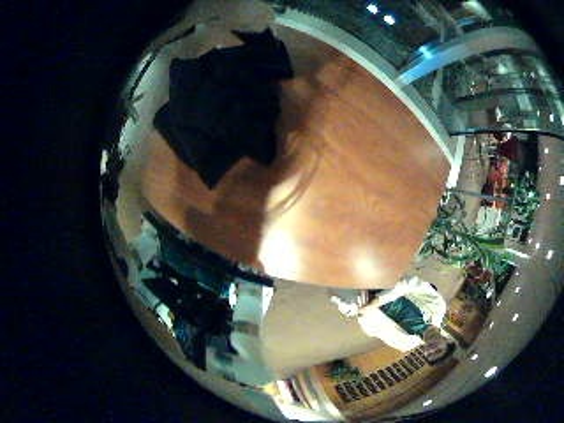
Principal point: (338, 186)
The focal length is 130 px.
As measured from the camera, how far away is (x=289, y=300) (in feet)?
3.618

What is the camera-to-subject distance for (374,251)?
38.1cm

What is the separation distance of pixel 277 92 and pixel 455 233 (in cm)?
103.4

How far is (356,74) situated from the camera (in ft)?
0.941

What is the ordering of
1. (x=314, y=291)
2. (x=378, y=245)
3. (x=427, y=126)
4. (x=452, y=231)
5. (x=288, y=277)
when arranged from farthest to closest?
1. (x=314, y=291)
2. (x=427, y=126)
3. (x=452, y=231)
4. (x=378, y=245)
5. (x=288, y=277)

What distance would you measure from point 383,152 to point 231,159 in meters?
0.357

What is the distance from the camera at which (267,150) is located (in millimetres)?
214

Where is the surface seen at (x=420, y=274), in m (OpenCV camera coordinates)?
(1.714, 1.834, 2.155)

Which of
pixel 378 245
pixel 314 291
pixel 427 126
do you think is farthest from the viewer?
pixel 314 291

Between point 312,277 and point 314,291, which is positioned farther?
point 314,291

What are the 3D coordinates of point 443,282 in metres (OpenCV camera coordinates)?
(2.977, 2.741, 2.529)

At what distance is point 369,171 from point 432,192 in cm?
31.4

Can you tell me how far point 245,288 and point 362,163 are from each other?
0.523 metres

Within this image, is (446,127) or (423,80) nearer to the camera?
(446,127)

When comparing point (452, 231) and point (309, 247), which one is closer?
point (309, 247)

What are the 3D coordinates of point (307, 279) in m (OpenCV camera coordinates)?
(-0.086, 0.260, 0.317)

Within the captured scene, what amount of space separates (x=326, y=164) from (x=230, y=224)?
0.856 feet

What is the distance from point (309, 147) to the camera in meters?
0.277

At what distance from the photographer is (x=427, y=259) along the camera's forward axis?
2.142 metres

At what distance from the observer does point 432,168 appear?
1.406 feet

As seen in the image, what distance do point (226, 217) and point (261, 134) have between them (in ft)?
0.645

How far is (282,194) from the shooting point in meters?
0.271

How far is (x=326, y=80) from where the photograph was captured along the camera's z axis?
0.869 feet
